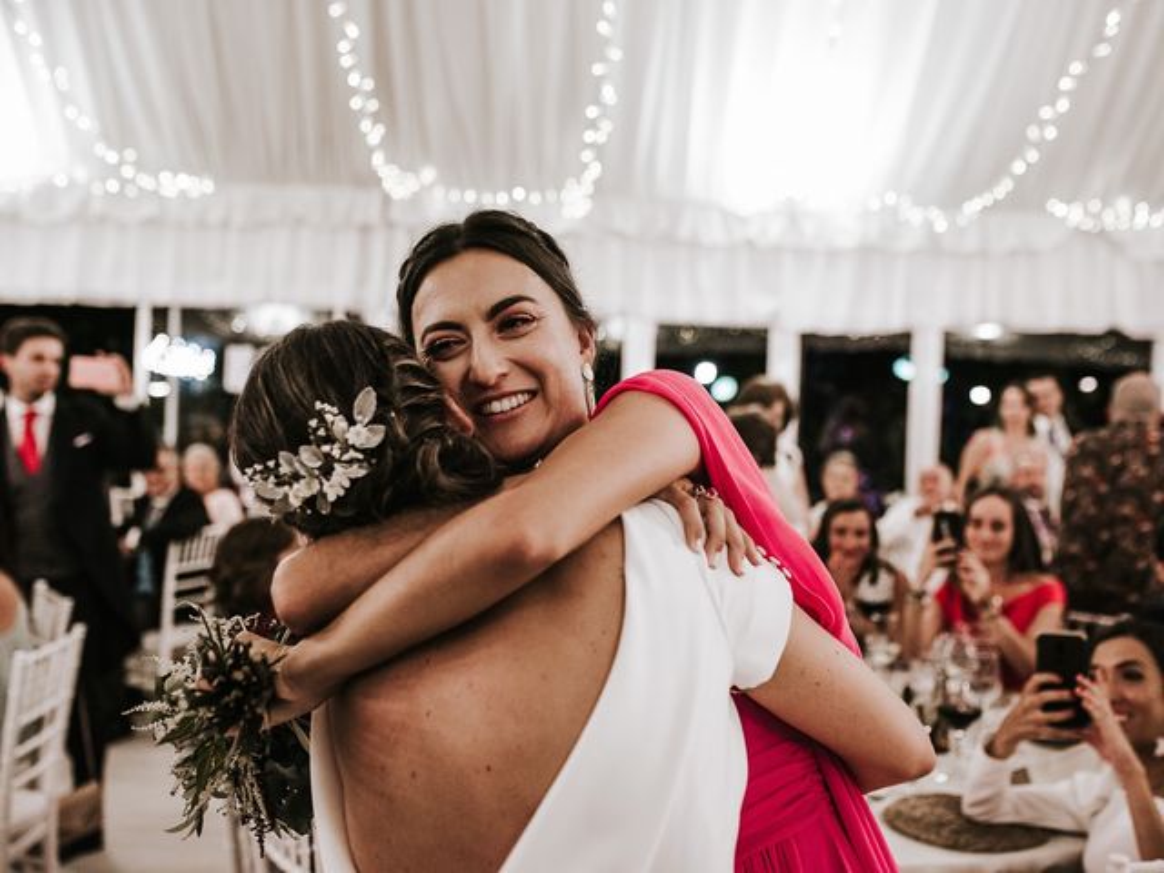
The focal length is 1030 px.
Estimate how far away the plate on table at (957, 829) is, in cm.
205.9
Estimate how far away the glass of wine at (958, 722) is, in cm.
250.4
